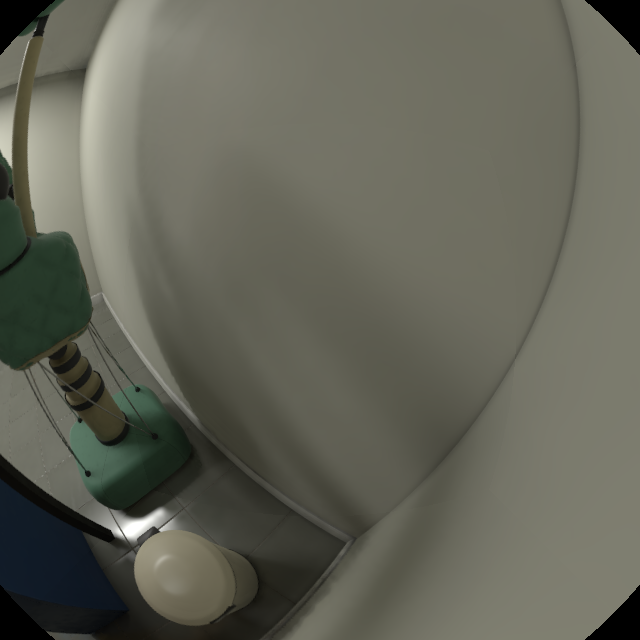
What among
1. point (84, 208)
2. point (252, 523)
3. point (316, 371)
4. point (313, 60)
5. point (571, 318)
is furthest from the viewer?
point (84, 208)

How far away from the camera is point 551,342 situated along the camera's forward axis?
0.100 m

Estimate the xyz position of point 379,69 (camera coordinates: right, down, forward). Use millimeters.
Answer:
(45, -191, 118)

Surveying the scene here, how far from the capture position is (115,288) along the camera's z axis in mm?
1127

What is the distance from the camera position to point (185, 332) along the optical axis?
543mm

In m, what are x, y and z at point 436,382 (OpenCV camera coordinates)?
(0.109, 0.059, 0.212)

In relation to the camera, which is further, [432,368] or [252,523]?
[252,523]

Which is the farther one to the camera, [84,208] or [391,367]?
[84,208]

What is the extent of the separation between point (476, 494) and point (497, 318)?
0.126m

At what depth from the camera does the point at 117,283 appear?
1.013 m

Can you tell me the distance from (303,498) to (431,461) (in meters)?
0.543

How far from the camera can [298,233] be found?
23.3 centimetres

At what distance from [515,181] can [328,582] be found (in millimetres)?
809

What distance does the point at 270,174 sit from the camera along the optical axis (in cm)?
22.0

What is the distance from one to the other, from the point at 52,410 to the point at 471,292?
1951 millimetres

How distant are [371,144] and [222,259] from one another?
250mm

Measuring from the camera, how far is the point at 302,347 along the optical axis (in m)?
0.302

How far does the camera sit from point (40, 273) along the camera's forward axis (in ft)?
0.964

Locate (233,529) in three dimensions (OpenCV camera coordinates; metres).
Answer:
(-0.309, 0.748, 0.635)

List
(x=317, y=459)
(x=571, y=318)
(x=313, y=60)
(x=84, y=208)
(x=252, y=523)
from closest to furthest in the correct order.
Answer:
1. (x=571, y=318)
2. (x=313, y=60)
3. (x=317, y=459)
4. (x=252, y=523)
5. (x=84, y=208)

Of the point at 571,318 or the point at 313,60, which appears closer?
the point at 571,318

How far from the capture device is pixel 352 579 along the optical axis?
0.750 ft

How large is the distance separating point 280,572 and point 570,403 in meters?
0.948
